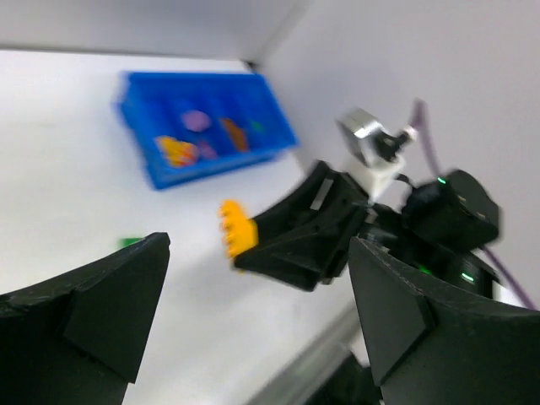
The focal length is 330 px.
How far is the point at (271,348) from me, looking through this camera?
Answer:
61.5 centimetres
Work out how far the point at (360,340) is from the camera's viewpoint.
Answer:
75.2 centimetres
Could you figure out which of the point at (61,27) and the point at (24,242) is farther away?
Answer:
the point at (61,27)
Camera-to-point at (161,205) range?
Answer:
59.3 centimetres
